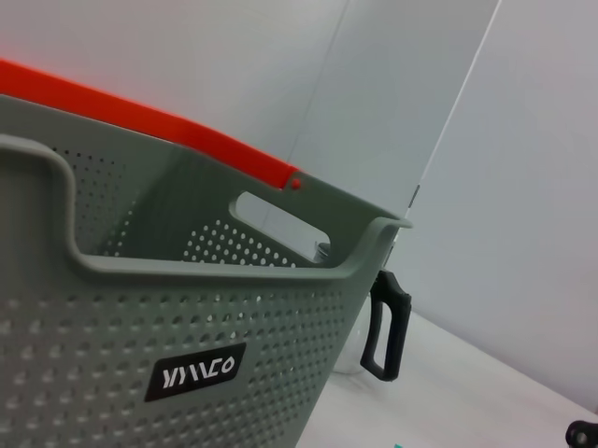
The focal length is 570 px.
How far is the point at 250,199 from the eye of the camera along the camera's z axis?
672mm

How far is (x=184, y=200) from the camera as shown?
522 millimetres

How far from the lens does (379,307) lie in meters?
0.592

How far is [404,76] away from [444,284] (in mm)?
365

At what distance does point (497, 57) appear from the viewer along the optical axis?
939mm

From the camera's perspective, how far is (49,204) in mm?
180

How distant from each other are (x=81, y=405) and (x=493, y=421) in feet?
1.795

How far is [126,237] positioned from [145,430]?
0.923 feet

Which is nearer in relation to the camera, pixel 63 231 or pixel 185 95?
pixel 63 231

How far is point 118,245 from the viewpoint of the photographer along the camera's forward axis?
0.514m

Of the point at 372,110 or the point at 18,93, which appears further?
the point at 372,110

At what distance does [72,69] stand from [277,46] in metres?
0.227

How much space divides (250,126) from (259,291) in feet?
1.184

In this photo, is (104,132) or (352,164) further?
(352,164)

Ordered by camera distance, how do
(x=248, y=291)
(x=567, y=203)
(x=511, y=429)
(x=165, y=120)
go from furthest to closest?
(x=567, y=203), (x=511, y=429), (x=165, y=120), (x=248, y=291)

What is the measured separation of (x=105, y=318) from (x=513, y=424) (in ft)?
1.923

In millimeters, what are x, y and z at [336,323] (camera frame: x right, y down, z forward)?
(28, 63, 371)

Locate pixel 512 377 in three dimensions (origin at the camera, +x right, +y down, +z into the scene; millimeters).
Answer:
(321, 219, 840)

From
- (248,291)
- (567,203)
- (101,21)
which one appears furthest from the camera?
(567,203)

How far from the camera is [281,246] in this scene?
0.476 meters

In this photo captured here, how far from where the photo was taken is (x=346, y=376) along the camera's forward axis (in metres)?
0.609

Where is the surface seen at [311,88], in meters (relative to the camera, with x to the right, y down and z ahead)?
(0.021, -0.163, 0.663)

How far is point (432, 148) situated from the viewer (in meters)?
0.983
